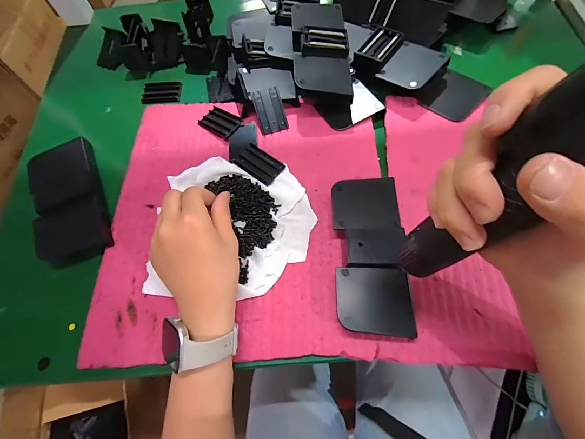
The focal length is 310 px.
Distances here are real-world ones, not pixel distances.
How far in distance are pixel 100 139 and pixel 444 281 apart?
1.756 feet

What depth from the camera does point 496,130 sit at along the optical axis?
0.427 ft

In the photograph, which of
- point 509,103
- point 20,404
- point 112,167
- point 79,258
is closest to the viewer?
point 509,103

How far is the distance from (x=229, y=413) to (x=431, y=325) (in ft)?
0.672

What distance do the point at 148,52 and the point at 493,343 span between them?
0.576 m

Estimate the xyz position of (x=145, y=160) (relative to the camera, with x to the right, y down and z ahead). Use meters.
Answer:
(-0.186, -0.074, 0.392)

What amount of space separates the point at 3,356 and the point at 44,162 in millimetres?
234

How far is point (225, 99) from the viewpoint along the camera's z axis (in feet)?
1.432

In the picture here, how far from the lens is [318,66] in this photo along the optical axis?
1.263 ft

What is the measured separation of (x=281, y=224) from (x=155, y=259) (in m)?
0.134

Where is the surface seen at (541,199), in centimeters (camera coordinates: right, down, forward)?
(9.1, -0.7, 11.4)

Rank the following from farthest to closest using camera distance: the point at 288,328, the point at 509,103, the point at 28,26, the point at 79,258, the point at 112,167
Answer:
the point at 28,26
the point at 112,167
the point at 79,258
the point at 288,328
the point at 509,103

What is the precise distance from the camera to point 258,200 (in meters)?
0.349

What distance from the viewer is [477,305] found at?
0.986 feet

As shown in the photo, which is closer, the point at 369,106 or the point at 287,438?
the point at 369,106

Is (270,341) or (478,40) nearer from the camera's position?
(270,341)

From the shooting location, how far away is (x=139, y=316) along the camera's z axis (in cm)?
31.8

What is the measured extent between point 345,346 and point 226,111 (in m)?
0.322

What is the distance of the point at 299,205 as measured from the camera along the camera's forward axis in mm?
356

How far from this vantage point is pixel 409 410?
0.463 meters

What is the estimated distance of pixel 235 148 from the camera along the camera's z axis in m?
0.387

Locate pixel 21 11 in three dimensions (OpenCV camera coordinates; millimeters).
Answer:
(-1170, -901, 1346)

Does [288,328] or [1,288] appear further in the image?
[1,288]
